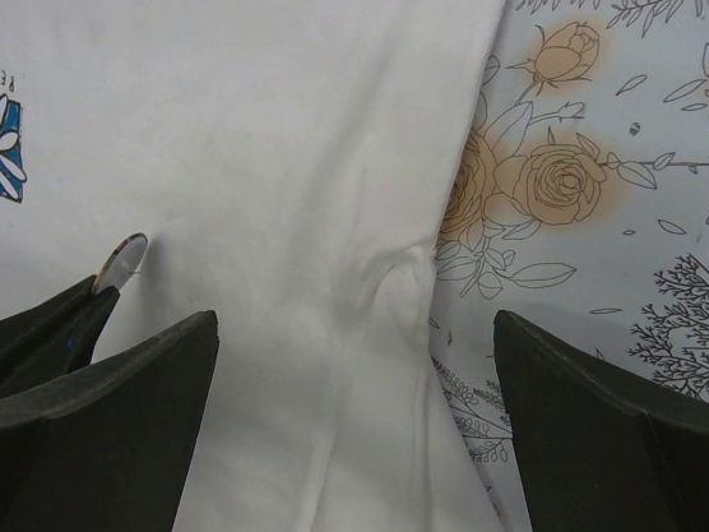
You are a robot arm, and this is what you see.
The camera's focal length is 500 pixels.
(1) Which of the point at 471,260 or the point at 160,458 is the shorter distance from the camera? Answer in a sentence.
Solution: The point at 160,458 is in front.
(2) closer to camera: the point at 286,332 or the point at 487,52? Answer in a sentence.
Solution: The point at 487,52 is closer.
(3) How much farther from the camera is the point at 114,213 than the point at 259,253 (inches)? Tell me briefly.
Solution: Just about 2.1 inches.
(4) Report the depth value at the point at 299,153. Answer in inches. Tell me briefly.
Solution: Estimated at 8.3 inches.
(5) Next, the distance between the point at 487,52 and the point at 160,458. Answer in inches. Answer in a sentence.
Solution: My estimate is 5.9 inches.
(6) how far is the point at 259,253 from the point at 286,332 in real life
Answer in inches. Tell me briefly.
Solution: Looks like 1.5 inches.
